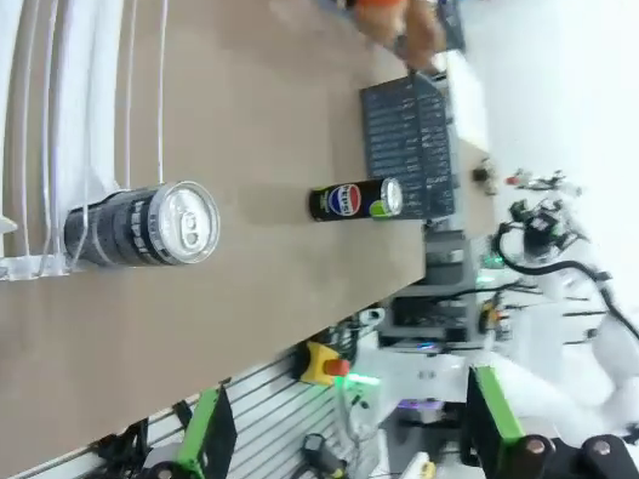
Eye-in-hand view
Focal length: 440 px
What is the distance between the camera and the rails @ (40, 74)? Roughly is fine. 315 mm
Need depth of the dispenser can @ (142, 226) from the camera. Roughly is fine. 268 mm
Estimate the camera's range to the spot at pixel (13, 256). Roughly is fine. 293 mm
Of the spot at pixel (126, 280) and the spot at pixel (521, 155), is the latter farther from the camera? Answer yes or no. Yes
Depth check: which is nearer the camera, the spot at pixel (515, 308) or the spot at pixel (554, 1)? The spot at pixel (515, 308)
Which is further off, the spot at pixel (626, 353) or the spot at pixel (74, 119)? The spot at pixel (626, 353)
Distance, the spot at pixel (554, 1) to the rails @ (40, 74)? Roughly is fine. 4741 mm
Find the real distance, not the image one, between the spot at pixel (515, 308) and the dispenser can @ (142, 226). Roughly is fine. 3234 mm
